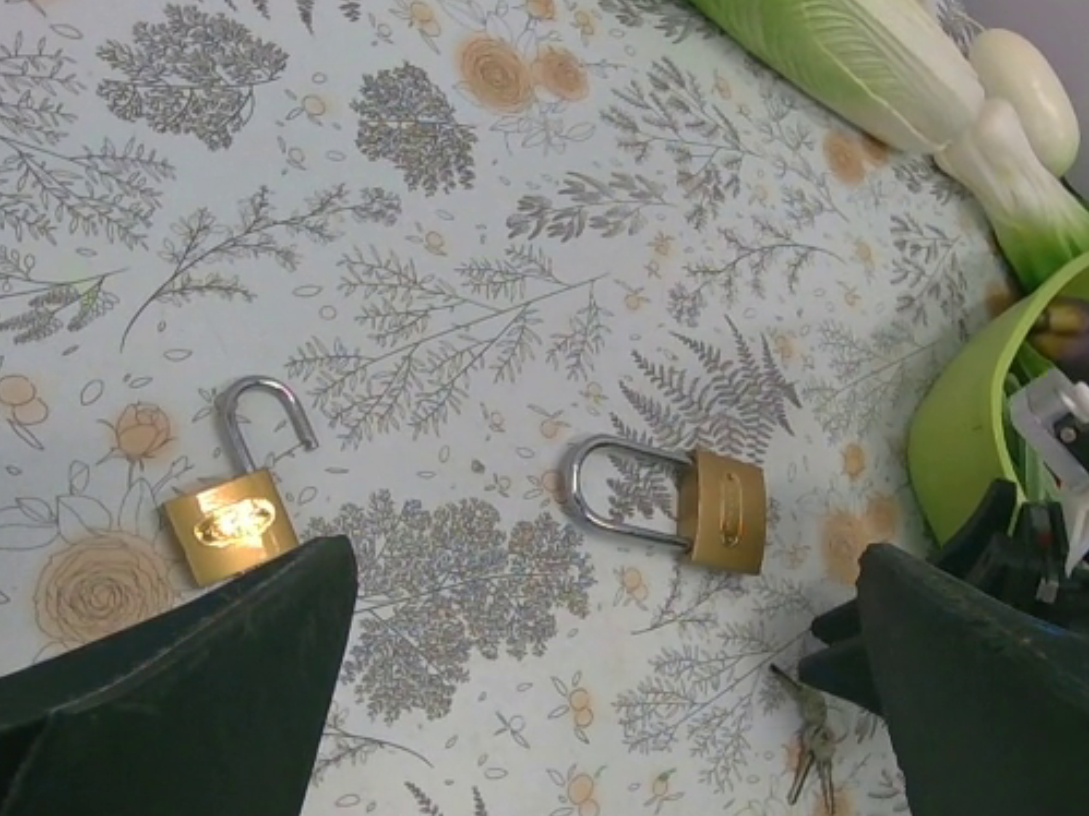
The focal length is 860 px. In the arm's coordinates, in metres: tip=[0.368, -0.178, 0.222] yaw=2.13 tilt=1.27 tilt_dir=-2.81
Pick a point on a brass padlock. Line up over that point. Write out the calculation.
Brass padlock: at (723, 507)
Spot straight below the gripper: (276, 645)
Offset right in the image: about 0.197 m
Offset up in the image: about 0.077 m
Image right, in the arm's axes = (cos(yaw), sin(yaw)) = (cos(2.13), sin(2.13)) = (-0.531, 0.848)
Image up, in the arm's axes = (-sin(yaw), cos(yaw)) = (-0.848, -0.531)
Move = offset right * image right + offset up * image up = 0.197 * (-0.531, 0.848) + 0.077 * (-0.848, -0.531) = (-0.170, 0.126) m
New position = tip + move = (0.368, -0.178) + (-0.170, 0.126) = (0.198, -0.052) m
Length of the move = sqrt((-0.170)^2 + 0.126^2) = 0.212 m
Lined up before the move (within 0.02 m)? 0.212 >= 0.02, so no
